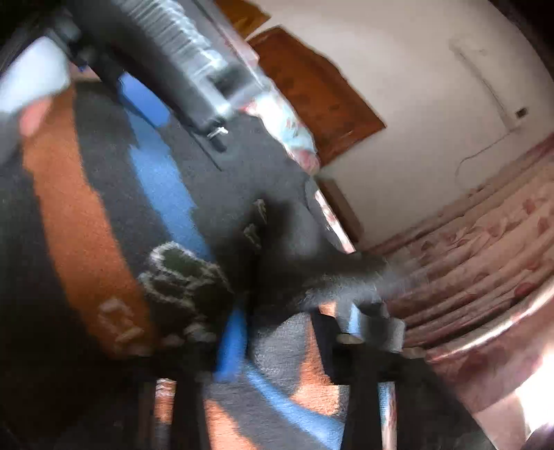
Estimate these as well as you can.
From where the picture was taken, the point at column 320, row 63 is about 1.3 metres away.
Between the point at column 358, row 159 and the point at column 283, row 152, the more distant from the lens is the point at column 358, row 159.
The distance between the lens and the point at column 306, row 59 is 1.3 metres.
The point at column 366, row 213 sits 1.6 metres from the camera.
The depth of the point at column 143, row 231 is 0.1 metres.
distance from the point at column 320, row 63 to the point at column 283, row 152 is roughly 1.8 metres
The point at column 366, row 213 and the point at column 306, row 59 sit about 1.5 metres from each other.
